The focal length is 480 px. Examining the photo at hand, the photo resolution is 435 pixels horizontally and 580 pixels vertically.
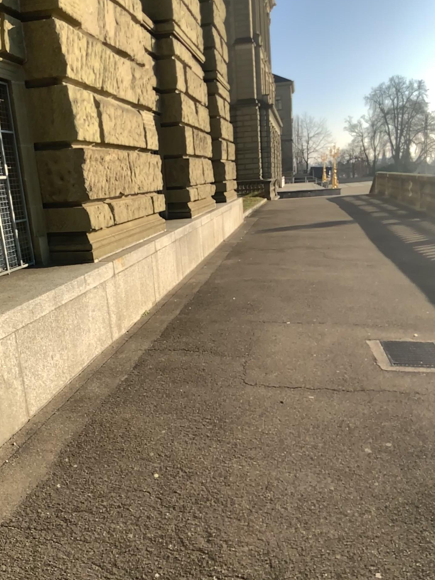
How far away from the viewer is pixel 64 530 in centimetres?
208

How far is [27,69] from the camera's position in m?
3.98

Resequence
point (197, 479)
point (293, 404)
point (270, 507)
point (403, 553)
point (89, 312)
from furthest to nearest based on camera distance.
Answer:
1. point (89, 312)
2. point (293, 404)
3. point (197, 479)
4. point (270, 507)
5. point (403, 553)

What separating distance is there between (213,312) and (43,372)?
2132 mm

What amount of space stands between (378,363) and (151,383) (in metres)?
1.70

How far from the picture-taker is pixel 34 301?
124 inches

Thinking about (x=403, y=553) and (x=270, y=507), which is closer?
(x=403, y=553)

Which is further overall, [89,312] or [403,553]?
[89,312]

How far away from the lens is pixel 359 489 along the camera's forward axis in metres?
2.30

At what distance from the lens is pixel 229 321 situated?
4.69 metres

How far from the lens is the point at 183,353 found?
13.1 ft

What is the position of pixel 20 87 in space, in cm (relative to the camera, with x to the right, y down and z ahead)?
(-164, -169, 402)

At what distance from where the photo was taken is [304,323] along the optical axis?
15.0 ft

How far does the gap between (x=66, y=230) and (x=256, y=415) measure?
8.21ft

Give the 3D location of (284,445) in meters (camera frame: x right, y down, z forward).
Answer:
(0.37, 0.85, 2.66)

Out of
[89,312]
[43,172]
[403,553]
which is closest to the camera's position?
[403,553]

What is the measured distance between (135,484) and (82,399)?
1036 mm

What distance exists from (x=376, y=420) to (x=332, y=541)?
3.50 feet

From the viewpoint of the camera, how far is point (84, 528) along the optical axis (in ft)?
6.86

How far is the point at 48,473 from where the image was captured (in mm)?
2479

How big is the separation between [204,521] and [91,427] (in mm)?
1071

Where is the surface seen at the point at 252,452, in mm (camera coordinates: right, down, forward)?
(186, 869, 2601)
